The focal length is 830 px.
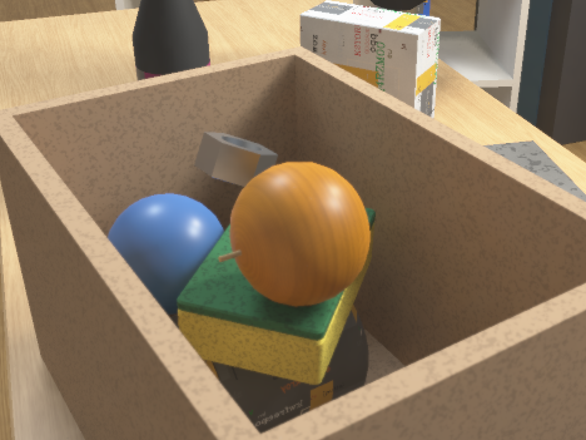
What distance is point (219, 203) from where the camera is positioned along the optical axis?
551 mm

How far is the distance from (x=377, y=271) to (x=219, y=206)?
0.12m

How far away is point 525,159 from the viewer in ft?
2.51

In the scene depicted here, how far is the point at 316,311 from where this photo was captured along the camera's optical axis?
38.7 cm

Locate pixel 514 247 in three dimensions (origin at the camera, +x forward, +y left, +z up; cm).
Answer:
(39.5, -10.7, -1.3)

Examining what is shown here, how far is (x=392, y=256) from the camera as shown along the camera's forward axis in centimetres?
49.6

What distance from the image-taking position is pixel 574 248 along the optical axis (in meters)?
0.36

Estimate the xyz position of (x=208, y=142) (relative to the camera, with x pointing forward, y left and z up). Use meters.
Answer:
(0.471, 0.048, 0.044)

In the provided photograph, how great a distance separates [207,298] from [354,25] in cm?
25.7

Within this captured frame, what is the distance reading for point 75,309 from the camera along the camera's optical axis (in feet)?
1.27

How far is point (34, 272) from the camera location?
0.47 m

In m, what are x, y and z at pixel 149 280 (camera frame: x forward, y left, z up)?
(0.432, 0.074, -0.031)

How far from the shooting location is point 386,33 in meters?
0.56

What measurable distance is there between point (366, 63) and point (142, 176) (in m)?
0.18

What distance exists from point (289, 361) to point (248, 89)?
20.2 centimetres

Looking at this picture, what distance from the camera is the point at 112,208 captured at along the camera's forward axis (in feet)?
1.68
